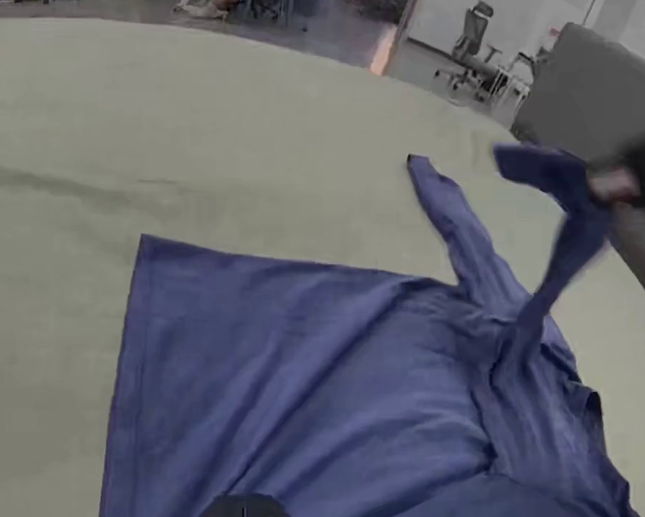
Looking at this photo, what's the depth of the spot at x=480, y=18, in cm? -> 435.5
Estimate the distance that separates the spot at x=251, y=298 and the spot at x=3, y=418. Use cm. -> 23.9
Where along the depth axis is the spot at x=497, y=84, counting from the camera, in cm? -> 512.5
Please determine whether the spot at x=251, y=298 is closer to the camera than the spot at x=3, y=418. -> no
